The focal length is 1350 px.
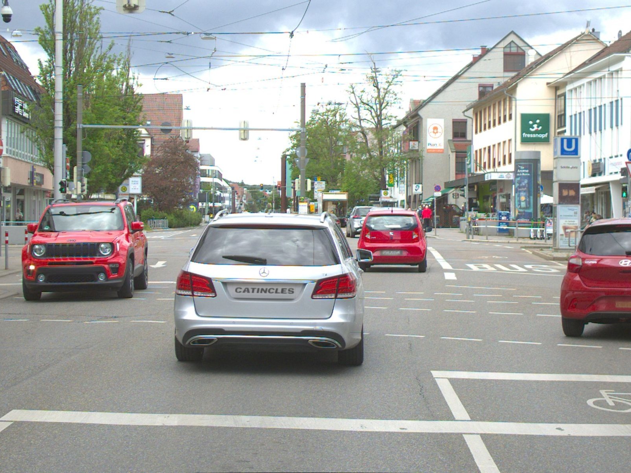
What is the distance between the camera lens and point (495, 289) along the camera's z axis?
84.6ft

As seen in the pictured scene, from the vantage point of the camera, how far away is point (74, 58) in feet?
236

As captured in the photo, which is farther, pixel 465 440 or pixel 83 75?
pixel 83 75

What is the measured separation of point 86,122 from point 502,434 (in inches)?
2613

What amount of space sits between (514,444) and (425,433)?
0.68 metres

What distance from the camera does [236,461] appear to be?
27.5 ft

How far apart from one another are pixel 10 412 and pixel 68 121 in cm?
6309

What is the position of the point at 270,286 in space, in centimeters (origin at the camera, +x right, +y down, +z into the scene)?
(-40, 44, 1185)

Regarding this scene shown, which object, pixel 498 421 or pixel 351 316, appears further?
pixel 351 316

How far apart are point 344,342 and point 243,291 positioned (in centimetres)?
100

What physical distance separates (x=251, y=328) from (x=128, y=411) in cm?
198

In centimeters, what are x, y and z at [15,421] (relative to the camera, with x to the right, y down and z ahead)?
(-211, 130, 949)

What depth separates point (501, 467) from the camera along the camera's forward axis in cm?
851

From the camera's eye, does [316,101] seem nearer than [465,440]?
No

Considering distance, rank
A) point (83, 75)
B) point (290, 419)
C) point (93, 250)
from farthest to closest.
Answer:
point (83, 75) > point (93, 250) > point (290, 419)

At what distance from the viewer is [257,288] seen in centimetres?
1191

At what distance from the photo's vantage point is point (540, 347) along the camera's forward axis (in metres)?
15.6

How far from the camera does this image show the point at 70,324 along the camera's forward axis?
17.4m

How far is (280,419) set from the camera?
998cm

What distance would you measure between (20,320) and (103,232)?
4384mm

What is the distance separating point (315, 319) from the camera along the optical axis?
39.0ft

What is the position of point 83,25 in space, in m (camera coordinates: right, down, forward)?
(-13.16, -11.95, 76.59)

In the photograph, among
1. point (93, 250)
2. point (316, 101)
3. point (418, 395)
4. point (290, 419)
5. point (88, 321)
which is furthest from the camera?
point (316, 101)
